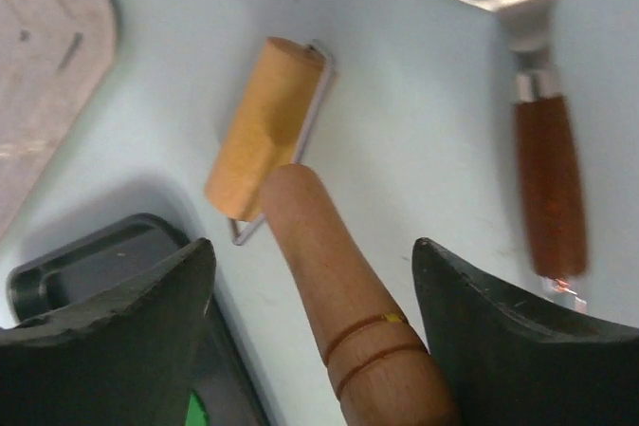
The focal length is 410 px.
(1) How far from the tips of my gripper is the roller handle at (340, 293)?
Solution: Around 35 mm.
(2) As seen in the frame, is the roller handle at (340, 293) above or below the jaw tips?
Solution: Below.
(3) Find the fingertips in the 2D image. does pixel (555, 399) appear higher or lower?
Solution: Lower.
